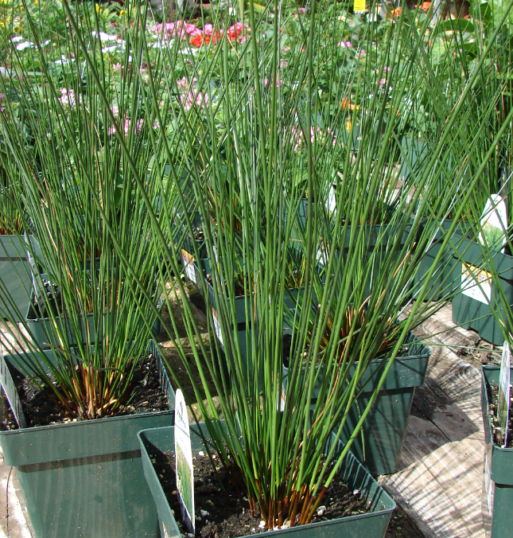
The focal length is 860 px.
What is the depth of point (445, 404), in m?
0.849
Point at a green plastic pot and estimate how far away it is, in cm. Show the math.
Pixel: (384, 407)
Edge pixels: (363, 465), (411, 334)
Size in pixels = √((411 - 363)² + (465 - 334)²) = 140 px
Actual size ≈ 12.2 cm
Depth = focal length × actual size / size in pixels = 860 × 12.2 / 140 = 74.9 cm
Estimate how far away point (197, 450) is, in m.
0.632
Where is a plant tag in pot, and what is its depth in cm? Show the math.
Pixel: (184, 462)
Edge pixels: (177, 389), (192, 532)
Size in pixels = √((192 - 177)² + (532 - 389)²) = 144 px
Actual size ≈ 9.4 cm
Depth = focal length × actual size / size in pixels = 860 × 9.4 / 144 = 56.1 cm
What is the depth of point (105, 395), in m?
0.703
